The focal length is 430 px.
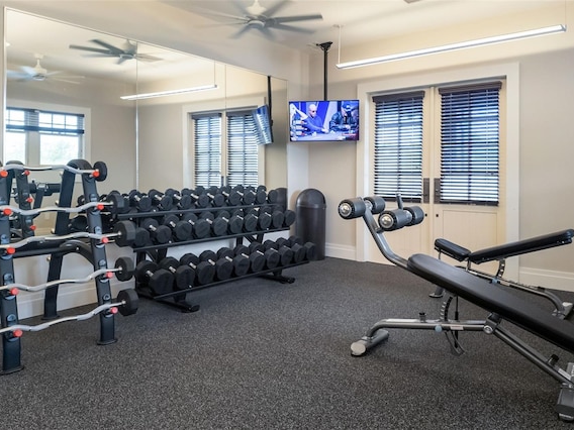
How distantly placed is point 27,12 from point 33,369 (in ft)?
8.80

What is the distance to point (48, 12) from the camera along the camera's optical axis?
3571 mm

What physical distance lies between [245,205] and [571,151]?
3319mm

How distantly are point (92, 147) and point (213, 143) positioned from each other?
4.88 feet

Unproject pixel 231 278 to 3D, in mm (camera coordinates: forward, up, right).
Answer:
(4005, -581, -505)

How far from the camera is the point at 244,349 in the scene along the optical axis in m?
2.83

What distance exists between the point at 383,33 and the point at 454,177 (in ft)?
6.36

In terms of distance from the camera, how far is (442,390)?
7.40ft

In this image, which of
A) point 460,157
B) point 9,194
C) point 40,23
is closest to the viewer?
point 9,194

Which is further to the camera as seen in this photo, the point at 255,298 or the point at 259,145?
the point at 259,145

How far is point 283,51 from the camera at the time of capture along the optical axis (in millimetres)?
5843

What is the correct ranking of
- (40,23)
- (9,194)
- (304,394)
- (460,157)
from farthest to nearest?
(460,157)
(40,23)
(9,194)
(304,394)

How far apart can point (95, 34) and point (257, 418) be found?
3.48 metres

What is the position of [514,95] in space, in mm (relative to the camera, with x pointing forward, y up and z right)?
(4521, 1264, 2407)

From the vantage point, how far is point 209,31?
4856 mm

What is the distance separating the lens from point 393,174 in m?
5.59

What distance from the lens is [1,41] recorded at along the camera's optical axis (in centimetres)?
329

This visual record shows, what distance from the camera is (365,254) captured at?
583 centimetres

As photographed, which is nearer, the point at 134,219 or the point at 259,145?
the point at 134,219

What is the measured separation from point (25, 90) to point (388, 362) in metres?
3.34

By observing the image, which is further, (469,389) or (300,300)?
(300,300)

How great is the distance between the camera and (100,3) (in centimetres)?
390

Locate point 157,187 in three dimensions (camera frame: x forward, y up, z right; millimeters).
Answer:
(4458, 283, -1322)
